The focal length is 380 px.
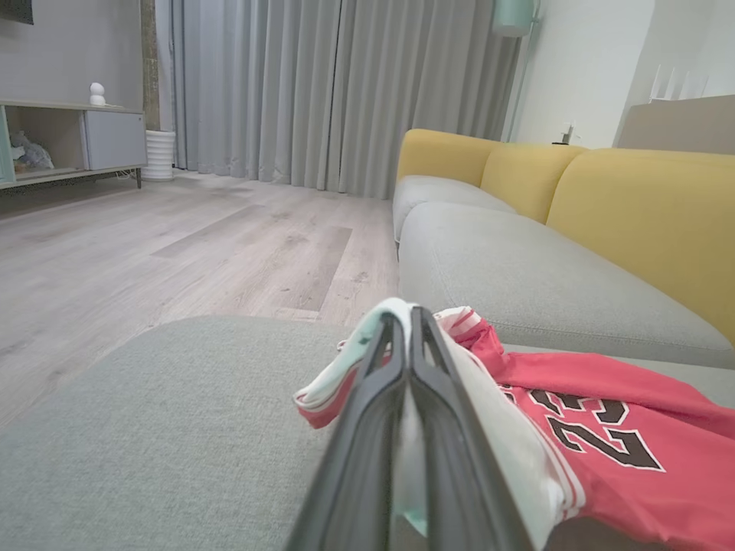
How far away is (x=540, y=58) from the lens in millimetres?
2696

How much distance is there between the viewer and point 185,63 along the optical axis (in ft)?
10.972

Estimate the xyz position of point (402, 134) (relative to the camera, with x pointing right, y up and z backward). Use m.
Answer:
(0.321, 1.294, -3.458)

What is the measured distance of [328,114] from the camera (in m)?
3.446

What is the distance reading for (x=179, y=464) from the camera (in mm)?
230

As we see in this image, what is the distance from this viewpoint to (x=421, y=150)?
272.4cm

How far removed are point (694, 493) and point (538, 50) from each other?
10.942ft

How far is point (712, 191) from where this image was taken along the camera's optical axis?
746 millimetres

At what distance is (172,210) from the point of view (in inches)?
87.52

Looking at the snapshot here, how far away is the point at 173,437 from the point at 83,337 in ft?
3.020

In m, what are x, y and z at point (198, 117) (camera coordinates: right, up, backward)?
(-1.482, 1.396, -3.480)

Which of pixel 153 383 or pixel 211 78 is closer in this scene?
pixel 153 383

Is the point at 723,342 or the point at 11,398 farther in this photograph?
the point at 11,398

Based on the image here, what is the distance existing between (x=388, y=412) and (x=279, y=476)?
186 mm

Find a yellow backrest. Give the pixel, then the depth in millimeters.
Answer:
(720, 244), 693 millimeters

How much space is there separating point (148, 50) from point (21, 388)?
2.773m

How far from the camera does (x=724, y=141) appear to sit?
1.040m

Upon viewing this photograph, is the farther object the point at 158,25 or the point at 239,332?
the point at 158,25
